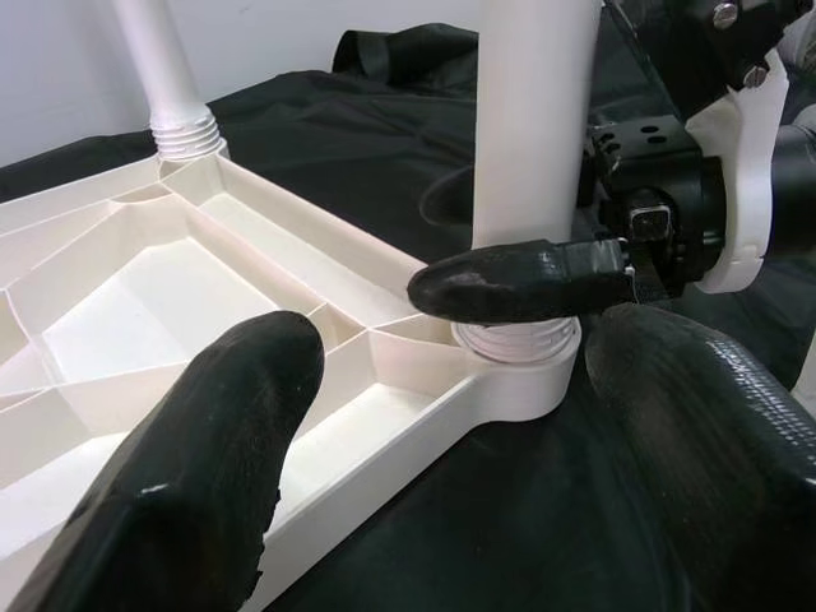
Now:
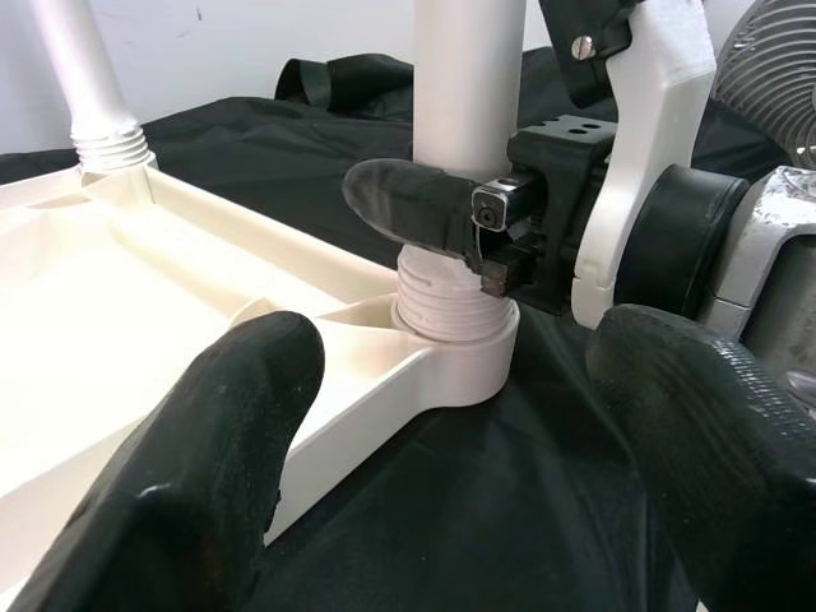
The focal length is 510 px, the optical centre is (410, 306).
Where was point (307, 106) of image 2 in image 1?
[366, 80]
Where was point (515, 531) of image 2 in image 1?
[565, 529]
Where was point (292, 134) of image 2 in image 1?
[352, 112]
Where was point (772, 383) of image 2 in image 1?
on the gripper
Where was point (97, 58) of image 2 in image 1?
[171, 50]
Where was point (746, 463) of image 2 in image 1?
on the gripper
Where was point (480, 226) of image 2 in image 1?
moved
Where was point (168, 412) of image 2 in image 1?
on the gripper
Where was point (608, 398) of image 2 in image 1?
on the gripper
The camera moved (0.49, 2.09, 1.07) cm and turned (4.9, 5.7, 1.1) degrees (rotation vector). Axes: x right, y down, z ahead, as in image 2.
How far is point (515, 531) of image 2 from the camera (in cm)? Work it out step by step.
Same point in image 1: (565, 529)
Lens distortion: small
Corrected for the turn = (565, 529) rotated by (-4.9, -5.7, -1.1) degrees = (521, 574)
Disparity in y = 574 - 531 = 43 px
Pixels from centre = 574 - 306 = 268 px
Depth = (focal length * move down - pixels from centre * move ahead) / disparity = (510 * 2.09 - 268 * 1.07) / 43 = (1065.9 - 286.76) / 43 = 779.14 / 43 = 18.1 cm
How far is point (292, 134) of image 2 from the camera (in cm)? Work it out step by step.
Same point in image 1: (352, 112)
Lens distortion: small
Corrected for the turn = (352, 112) rotated by (-4.9, -5.7, -1.1) degrees = (299, 159)
Disparity in y = 159 - 134 = 25 px
Pixels from centre = 159 - 306 = -147 px
Depth = (focal length * move down - pixels from centre * move ahead) / disparity = (510 * 2.09 - (-147) * 1.07) / 25 = (1065.9 - (-157.29)) / 25 = 1223.19 / 25 = 48.9 cm
